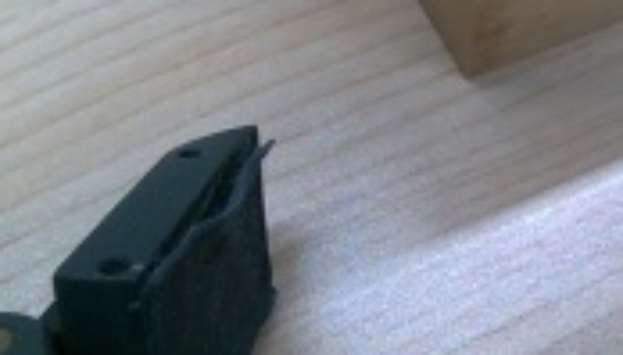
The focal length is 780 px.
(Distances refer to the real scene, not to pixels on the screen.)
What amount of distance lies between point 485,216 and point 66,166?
2.43 inches

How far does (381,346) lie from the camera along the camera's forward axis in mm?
102

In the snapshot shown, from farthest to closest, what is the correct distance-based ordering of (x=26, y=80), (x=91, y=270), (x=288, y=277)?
(x=26, y=80) > (x=288, y=277) > (x=91, y=270)

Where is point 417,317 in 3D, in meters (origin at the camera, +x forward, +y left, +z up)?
(0.103, -0.014, -0.019)

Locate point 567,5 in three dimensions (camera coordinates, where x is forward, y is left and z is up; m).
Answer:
(0.112, -0.038, 0.026)

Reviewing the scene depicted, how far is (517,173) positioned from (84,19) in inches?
2.93

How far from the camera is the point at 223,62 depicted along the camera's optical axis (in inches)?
4.99

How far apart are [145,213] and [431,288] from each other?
4.4 centimetres

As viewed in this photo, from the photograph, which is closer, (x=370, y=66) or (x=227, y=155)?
(x=227, y=155)

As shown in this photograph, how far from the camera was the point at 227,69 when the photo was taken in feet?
0.413

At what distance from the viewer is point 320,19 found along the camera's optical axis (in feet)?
0.422

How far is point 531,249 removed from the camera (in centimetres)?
10.6

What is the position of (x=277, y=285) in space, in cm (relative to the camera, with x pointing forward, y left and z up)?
(10.8, 0.4, -1.5)

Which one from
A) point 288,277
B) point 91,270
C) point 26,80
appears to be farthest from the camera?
point 26,80

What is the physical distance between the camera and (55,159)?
12.2 centimetres

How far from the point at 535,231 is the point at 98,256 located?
0.061m

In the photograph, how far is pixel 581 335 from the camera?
0.099 meters

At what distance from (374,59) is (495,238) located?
0.036m

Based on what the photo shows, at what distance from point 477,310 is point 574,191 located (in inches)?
0.91

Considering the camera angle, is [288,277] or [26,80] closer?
[288,277]

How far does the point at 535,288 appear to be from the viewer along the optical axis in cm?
10.3

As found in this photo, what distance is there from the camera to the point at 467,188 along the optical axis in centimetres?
11.1
